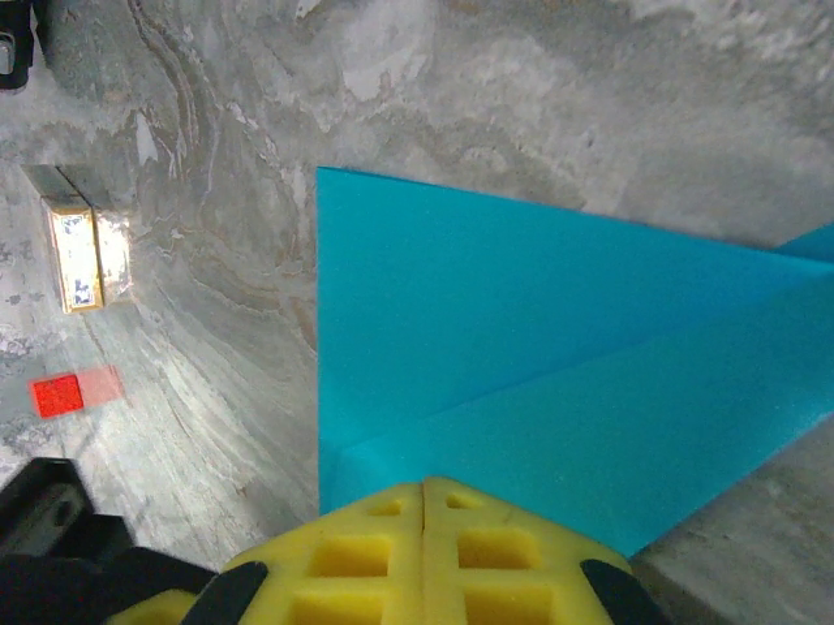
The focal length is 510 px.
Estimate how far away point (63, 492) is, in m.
0.127
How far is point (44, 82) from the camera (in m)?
0.287
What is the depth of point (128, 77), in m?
0.179
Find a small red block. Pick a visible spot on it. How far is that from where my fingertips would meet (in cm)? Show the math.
Where the fingertips would meet: at (424, 505), depth ≈ 9.3 cm
Small red block: at (56, 396), depth ≈ 41.1 cm
Forward = object depth - fingertip depth = 41.1 - 9.3 = 31.8 cm
Right of the fingertips ≈ -29.6 cm
Down from the fingertips ≈ 3.3 cm
Total distance = √(forward² + right² + down²) = √(31.8² + (-29.6)² + 3.3²) = 43.6 cm
